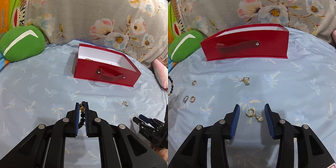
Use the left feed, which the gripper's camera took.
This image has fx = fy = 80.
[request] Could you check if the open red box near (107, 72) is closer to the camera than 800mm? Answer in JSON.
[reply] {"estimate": true}
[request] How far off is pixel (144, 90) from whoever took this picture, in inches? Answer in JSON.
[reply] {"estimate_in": 14.9}
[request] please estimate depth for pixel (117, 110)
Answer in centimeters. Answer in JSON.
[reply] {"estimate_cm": 25.3}
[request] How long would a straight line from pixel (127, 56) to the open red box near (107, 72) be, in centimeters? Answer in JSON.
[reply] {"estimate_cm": 48.9}
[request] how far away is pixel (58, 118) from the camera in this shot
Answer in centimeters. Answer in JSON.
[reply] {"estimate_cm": 19.7}
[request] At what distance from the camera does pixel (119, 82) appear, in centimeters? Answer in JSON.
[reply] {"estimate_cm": 36.3}
